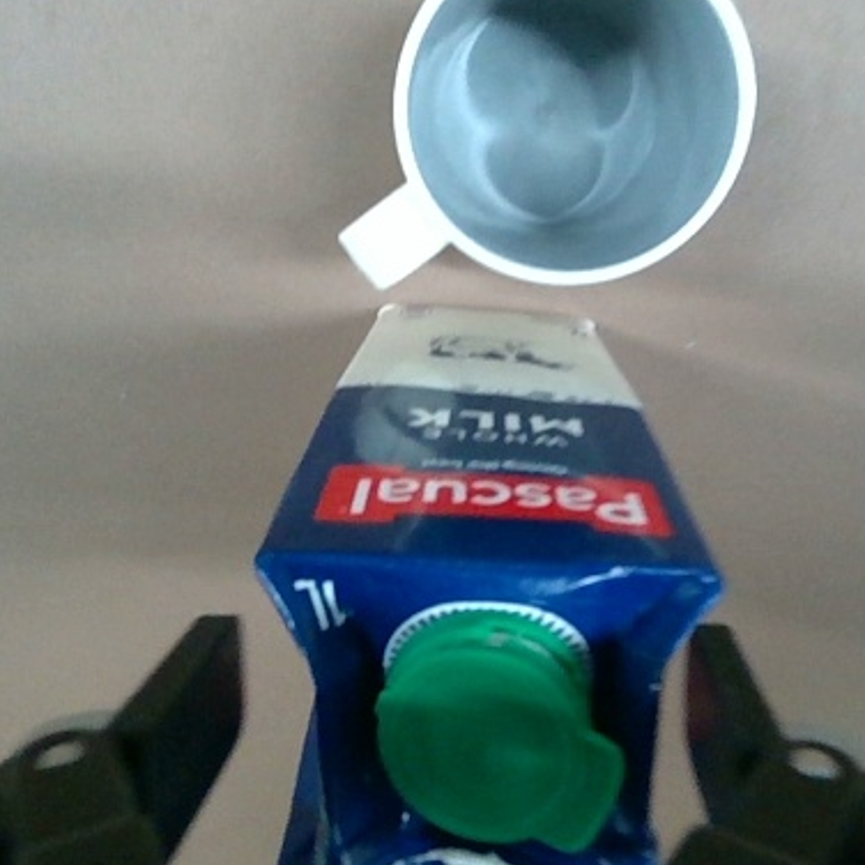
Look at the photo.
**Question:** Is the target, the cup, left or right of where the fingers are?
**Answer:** right

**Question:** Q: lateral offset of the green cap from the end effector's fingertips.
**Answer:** right by 0.007 metres

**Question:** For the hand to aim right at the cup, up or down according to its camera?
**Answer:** up

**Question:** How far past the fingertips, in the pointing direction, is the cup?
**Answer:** around 0.138 metres

